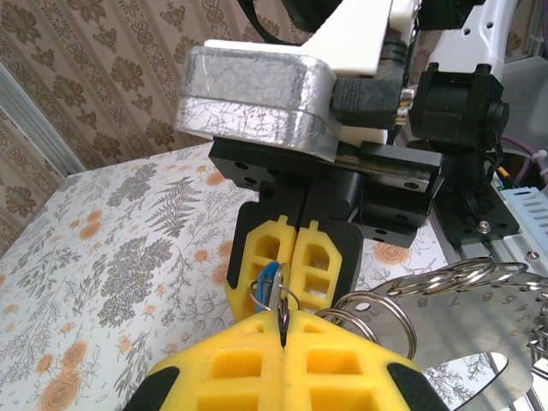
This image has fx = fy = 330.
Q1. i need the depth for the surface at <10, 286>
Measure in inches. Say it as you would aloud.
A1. Twenty-one inches

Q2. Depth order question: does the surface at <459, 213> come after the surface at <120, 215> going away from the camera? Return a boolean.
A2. False

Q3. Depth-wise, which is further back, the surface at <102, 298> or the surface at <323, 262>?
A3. The surface at <102, 298>

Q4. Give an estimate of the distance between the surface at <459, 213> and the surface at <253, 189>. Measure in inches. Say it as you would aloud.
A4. Twelve inches

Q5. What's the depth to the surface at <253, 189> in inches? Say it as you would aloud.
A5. Seven inches

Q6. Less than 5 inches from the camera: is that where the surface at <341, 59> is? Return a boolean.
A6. True

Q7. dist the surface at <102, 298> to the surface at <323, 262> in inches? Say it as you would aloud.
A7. Sixteen inches

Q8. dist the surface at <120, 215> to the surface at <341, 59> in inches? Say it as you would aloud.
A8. Twenty-three inches

